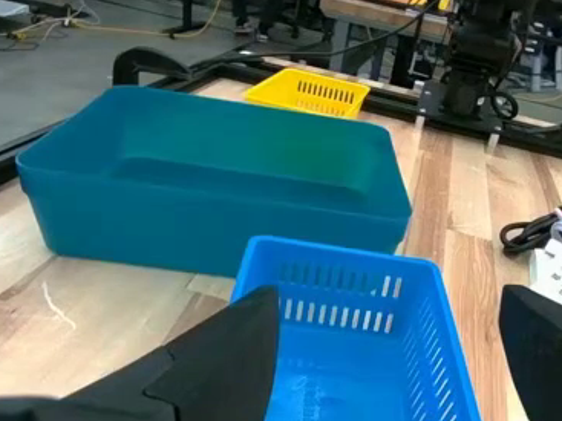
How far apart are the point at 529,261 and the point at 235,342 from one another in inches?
16.01

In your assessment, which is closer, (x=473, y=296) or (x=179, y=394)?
(x=179, y=394)

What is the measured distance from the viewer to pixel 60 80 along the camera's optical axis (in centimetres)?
339.9

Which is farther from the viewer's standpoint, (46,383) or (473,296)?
(473,296)

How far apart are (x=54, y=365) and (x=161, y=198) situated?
0.11 meters

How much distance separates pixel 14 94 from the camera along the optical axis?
310.0 centimetres

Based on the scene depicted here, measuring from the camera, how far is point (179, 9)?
5648 mm

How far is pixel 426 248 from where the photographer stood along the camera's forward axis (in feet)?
1.37

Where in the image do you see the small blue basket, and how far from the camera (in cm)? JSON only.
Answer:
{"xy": [346, 363], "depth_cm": 28.7}

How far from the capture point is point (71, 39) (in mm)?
4322

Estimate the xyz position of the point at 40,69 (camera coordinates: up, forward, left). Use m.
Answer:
(0.936, 3.559, 1.580)

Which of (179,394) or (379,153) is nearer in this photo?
(179,394)

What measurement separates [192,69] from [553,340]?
2.300 feet

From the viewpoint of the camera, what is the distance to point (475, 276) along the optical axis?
0.39 metres

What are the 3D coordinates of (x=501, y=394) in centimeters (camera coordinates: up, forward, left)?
(-11.2, 28.2, -13.4)

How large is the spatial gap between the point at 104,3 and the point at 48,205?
574.1cm

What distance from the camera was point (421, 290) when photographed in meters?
0.29

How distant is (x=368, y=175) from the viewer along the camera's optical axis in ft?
1.60
